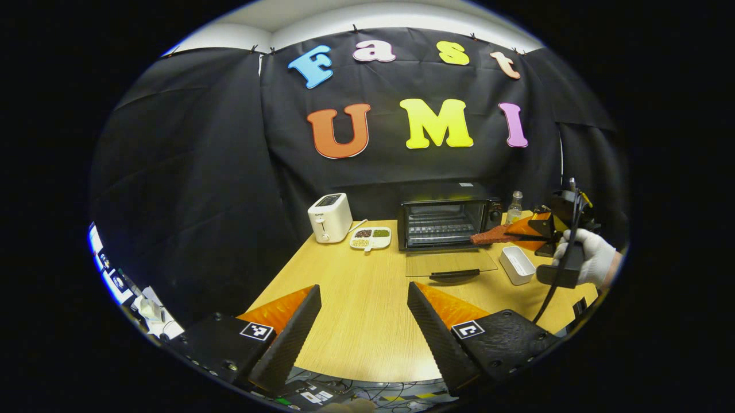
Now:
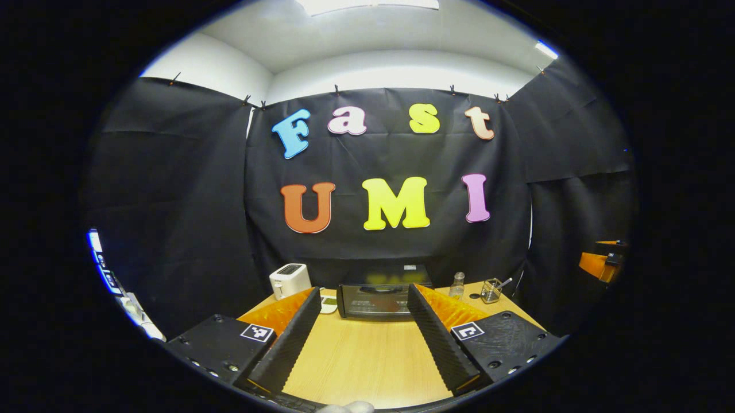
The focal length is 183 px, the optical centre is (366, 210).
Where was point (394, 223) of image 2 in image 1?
[438, 142]
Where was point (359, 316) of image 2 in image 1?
[421, 246]
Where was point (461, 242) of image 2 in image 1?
[503, 168]
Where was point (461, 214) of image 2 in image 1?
[502, 138]
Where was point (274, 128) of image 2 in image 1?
[291, 65]
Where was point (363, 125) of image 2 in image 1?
[392, 54]
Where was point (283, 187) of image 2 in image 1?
[309, 114]
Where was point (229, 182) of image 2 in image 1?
[246, 120]
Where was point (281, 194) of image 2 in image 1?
[308, 122]
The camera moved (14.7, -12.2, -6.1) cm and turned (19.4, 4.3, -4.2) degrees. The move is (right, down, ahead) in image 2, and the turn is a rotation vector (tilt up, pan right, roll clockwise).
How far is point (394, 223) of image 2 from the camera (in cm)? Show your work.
In image 1: (438, 142)
Lens distortion: too large to triangulate
Estimated depth ≈ 91.7 cm
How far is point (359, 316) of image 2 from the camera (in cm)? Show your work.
In image 1: (421, 246)
Lens distortion: too large to triangulate
Estimated depth ≈ 56.1 cm
